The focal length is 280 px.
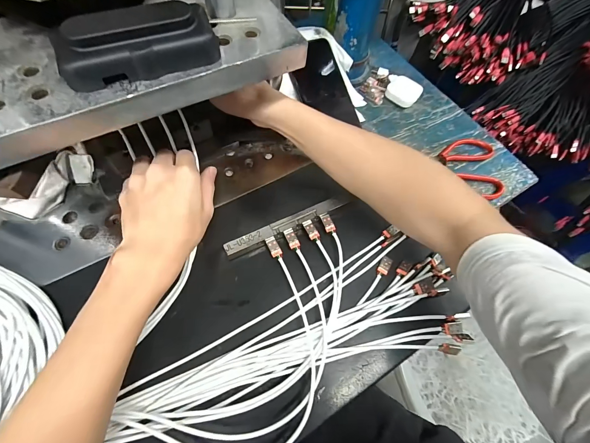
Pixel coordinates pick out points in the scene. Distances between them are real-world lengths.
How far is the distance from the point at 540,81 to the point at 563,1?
25.7 cm

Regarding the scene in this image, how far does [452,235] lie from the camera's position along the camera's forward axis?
0.255 m

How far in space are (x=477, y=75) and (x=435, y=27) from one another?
0.487 feet

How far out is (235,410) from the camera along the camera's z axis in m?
0.259

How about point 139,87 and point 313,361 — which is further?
point 313,361

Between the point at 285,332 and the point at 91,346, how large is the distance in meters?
0.165

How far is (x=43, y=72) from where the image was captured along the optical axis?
0.191 meters

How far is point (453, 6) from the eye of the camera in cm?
60.1

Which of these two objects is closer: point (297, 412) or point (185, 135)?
point (297, 412)

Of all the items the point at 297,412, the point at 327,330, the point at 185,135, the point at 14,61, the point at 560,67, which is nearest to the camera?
the point at 14,61

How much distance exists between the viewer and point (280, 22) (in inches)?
9.26

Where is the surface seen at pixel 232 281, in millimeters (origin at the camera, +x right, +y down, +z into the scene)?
(-71, 68, 315)

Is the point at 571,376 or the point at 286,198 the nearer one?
the point at 571,376

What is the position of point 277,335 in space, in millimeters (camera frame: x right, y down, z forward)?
(-18, 118, 290)

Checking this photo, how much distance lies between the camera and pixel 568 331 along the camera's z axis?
0.170 meters

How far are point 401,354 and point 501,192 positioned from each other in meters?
0.265

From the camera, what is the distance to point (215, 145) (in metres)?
0.373

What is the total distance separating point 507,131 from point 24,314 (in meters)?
0.754

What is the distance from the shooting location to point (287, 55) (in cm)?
23.0

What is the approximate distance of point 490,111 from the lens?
21.44 inches

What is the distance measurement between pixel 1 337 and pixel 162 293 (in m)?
0.149

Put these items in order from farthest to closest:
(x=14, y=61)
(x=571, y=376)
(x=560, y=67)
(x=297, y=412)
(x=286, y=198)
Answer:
1. (x=560, y=67)
2. (x=286, y=198)
3. (x=297, y=412)
4. (x=14, y=61)
5. (x=571, y=376)

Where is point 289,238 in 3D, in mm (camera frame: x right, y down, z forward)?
(-7, 20, 330)
